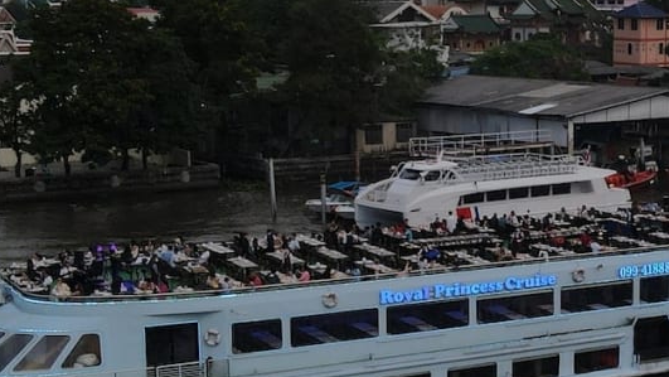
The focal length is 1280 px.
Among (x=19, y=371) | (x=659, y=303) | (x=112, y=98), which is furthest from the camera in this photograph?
(x=112, y=98)

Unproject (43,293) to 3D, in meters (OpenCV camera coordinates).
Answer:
(-5.66, 2.04, 24.90)

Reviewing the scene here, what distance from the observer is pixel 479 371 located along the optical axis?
27.6 meters

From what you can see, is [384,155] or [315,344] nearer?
[315,344]

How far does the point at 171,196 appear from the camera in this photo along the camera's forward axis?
61.6 metres

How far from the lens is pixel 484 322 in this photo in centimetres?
2772

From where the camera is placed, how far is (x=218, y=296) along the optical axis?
2526 centimetres

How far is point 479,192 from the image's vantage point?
44.7 meters

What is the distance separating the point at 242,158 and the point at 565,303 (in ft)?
139

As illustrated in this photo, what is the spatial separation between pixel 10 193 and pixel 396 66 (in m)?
25.1

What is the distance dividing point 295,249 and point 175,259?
316 centimetres

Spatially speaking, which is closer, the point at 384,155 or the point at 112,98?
the point at 112,98

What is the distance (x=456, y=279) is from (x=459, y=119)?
151 ft

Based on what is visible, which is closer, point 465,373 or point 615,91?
point 465,373

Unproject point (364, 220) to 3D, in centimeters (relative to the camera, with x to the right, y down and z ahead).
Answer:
(109, 114, 4582)

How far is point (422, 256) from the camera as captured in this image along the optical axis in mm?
28816

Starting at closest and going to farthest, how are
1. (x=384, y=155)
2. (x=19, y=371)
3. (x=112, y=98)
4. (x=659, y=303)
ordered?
1. (x=19, y=371)
2. (x=659, y=303)
3. (x=112, y=98)
4. (x=384, y=155)

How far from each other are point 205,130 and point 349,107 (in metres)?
8.73

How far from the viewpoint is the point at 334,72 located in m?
68.2

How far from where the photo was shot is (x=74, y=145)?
194 feet

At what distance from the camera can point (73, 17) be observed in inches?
2392

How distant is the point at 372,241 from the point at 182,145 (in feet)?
109

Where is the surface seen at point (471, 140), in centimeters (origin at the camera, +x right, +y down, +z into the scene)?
(729, -253, 6777)
